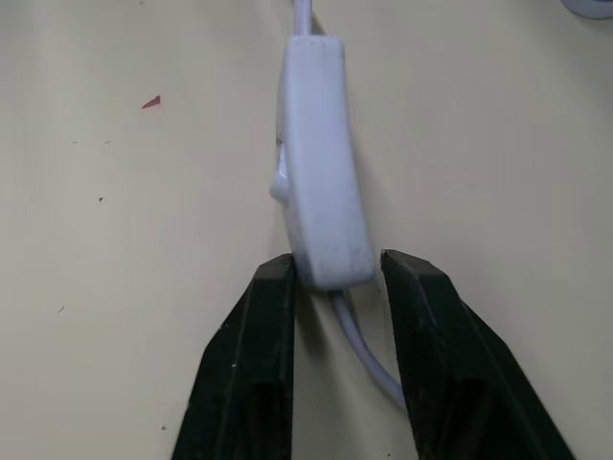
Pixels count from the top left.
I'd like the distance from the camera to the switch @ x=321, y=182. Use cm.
Looks like 8.2 centimeters.
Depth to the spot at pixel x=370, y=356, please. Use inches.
The camera is 3.5 inches from the spot at pixel x=370, y=356.
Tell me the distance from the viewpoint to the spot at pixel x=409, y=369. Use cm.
Somewhere near 7.5 centimeters.
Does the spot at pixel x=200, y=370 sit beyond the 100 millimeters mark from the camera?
Nope
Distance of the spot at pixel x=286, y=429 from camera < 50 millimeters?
Nope
